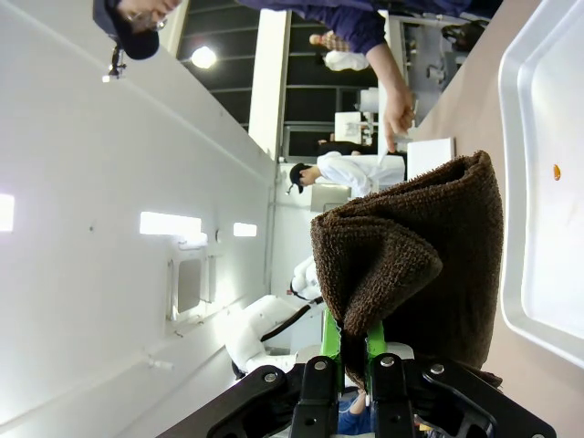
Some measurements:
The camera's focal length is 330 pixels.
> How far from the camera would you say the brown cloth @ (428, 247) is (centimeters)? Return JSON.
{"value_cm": 11.2}
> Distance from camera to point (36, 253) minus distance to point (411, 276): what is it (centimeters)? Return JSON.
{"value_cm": 132.9}
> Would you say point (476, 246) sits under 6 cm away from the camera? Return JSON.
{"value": false}
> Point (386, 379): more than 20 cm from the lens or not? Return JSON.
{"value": false}
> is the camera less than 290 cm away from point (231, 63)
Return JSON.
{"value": false}
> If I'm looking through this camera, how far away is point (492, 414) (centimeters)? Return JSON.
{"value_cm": 6.7}
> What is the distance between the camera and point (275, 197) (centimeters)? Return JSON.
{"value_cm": 590.6}
